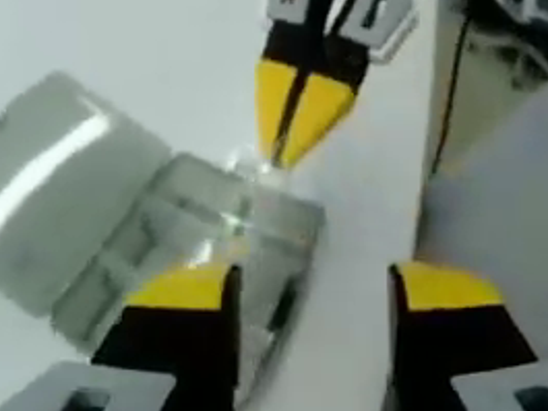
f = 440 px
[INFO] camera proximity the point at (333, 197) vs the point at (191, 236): point at (191, 236)
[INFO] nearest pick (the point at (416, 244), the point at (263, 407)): point at (263, 407)
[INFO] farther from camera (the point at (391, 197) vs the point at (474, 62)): point at (474, 62)
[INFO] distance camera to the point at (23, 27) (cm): 45.3
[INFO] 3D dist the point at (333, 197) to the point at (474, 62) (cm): 223.6
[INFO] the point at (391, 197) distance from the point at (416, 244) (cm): 5.0
